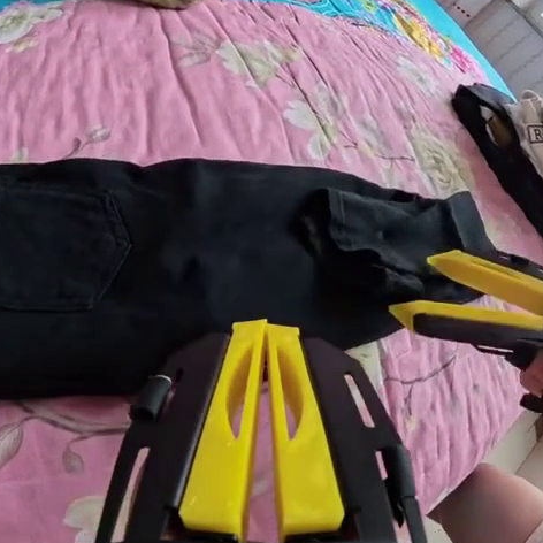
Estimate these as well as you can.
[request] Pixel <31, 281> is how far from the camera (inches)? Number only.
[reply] 7.1
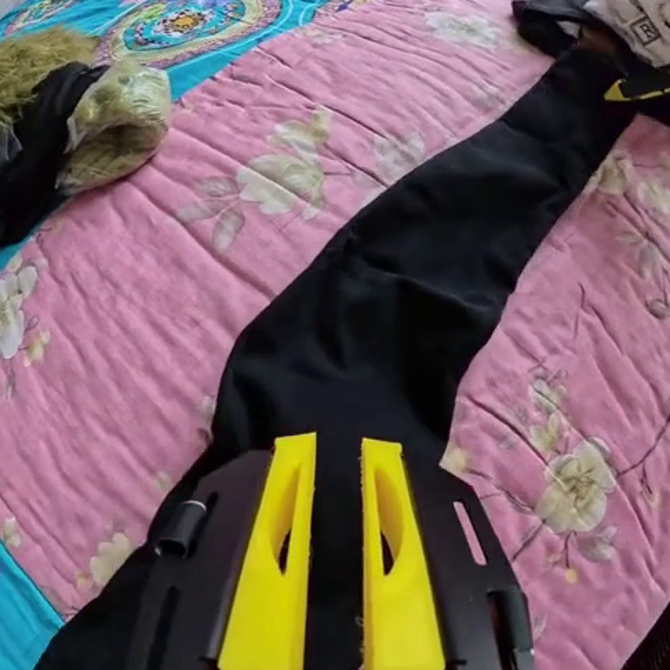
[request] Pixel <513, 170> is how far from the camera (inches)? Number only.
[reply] 14.6
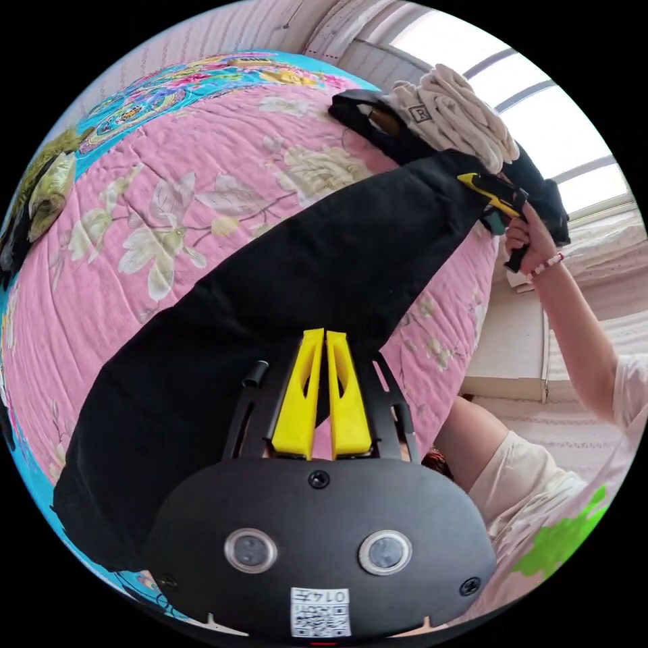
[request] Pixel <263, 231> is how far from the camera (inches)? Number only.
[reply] 7.7
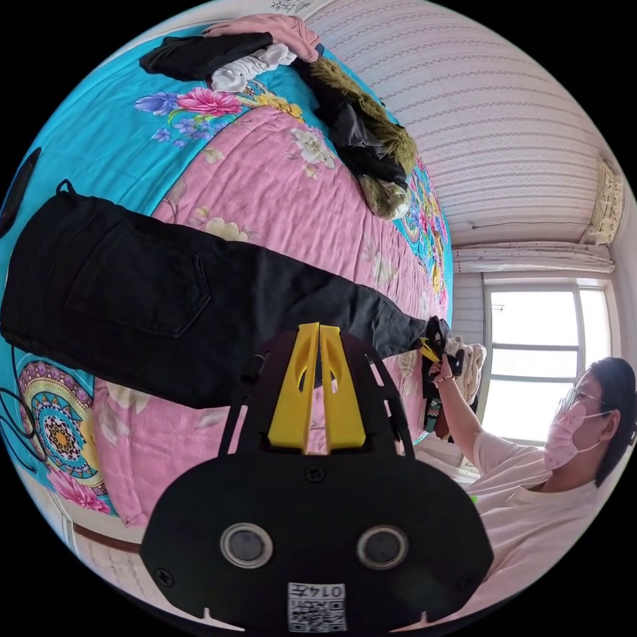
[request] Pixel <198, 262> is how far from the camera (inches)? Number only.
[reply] 7.1
